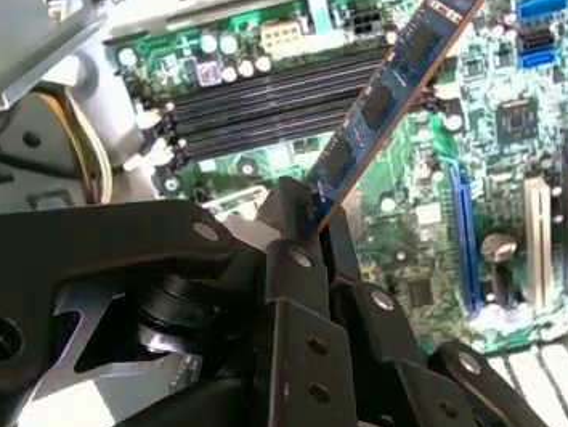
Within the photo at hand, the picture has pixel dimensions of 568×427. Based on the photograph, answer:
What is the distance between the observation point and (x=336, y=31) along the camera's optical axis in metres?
0.315

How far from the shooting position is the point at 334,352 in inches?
3.58

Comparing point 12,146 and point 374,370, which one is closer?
point 374,370

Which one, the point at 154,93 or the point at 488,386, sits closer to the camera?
the point at 488,386

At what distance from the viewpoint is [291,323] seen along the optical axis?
0.304ft

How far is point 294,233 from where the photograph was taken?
130 mm

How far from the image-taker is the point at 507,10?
12.32 inches

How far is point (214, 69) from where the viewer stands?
1.051ft

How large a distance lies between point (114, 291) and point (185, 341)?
1.8cm

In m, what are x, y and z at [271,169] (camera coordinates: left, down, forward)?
(0.007, -0.024, 0.354)

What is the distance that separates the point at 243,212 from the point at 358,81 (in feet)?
0.315

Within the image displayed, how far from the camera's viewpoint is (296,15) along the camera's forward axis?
0.312m

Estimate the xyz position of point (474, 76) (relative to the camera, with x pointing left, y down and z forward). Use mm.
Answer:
(-98, -70, 329)

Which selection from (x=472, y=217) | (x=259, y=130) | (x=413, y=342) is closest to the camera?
(x=413, y=342)

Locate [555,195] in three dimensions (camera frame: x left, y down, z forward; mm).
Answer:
(-150, -10, 350)

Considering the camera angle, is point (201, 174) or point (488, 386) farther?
point (201, 174)

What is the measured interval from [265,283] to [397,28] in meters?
0.238

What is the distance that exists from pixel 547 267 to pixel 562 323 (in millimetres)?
58

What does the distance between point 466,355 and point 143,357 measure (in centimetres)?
5.9

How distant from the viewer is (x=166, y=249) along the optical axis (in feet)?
0.329

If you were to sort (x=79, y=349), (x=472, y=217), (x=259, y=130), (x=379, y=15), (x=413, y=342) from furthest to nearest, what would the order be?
(x=472, y=217)
(x=259, y=130)
(x=379, y=15)
(x=413, y=342)
(x=79, y=349)

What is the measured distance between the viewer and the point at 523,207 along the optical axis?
0.366m

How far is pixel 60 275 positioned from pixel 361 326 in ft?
0.173
